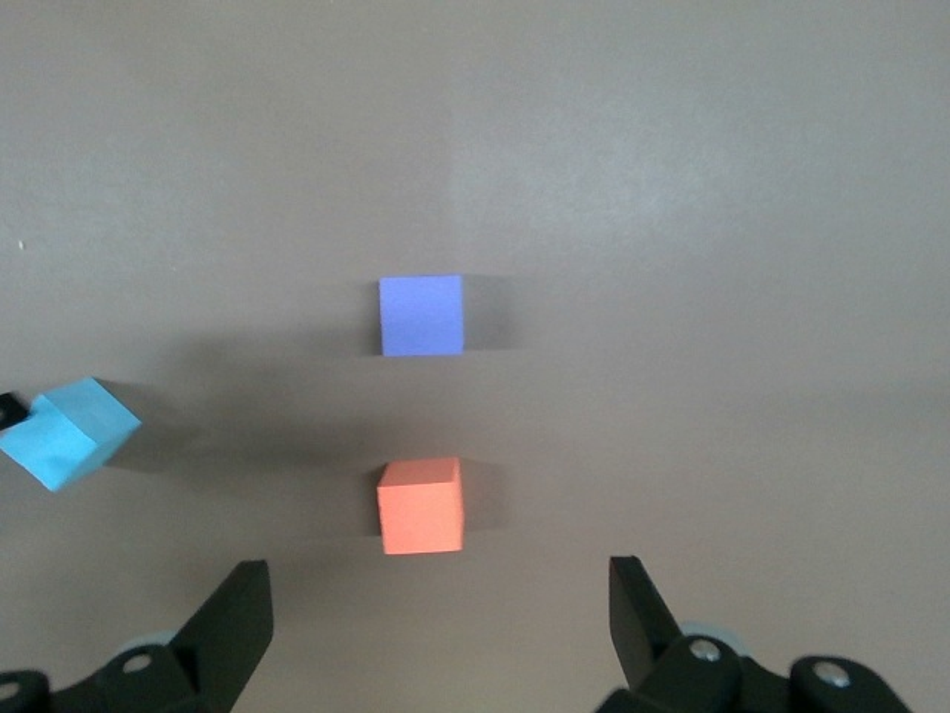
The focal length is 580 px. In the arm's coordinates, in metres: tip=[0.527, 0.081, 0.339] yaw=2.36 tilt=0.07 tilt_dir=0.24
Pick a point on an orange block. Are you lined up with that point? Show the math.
Orange block: at (420, 505)
Spot straight below the gripper: (475, 360)
Offset right in the picture ≈ -0.045 m
Offset up in the picture ≈ -0.111 m
Picture right, in the arm's axes = (cos(yaw), sin(yaw)) = (cos(2.36), sin(2.36)) = (-0.710, 0.704)
Picture up, in the arm's axes = (-sin(yaw), cos(yaw)) = (-0.704, -0.710)
Move = offset right · picture right + offset up · picture up = -0.045 · (-0.710, 0.704) + (-0.111) · (-0.704, -0.710) = (0.110, 0.047) m
New position = tip + move = (0.527, 0.081) + (0.110, 0.047) = (0.637, 0.128) m
Distance to move = √(0.110² + 0.047²) = 0.120 m
Lined up (within 0.02 m)? 0.120 ≥ 0.02, so no
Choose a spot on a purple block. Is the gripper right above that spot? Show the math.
Purple block: at (420, 315)
Spot straight below the gripper: (475, 360)
Offset right in the picture ≈ -0.039 m
Offset up in the picture ≈ 0.045 m
Picture right, in the arm's axes = (cos(yaw), sin(yaw)) = (cos(2.36), sin(2.36)) = (-0.710, 0.704)
Picture up, in the arm's axes = (-sin(yaw), cos(yaw)) = (-0.704, -0.710)
Move = offset right · picture right + offset up · picture up = -0.039 · (-0.710, 0.704) + 0.045 · (-0.704, -0.710) = (-0.004, -0.059) m
New position = tip + move = (0.527, 0.081) + (-0.004, -0.059) = (0.523, 0.022) m
Distance to move = √((-0.004)² + (-0.059)²) = 0.059 m
Lined up (within 0.02 m)? 0.059 ≥ 0.02, so no
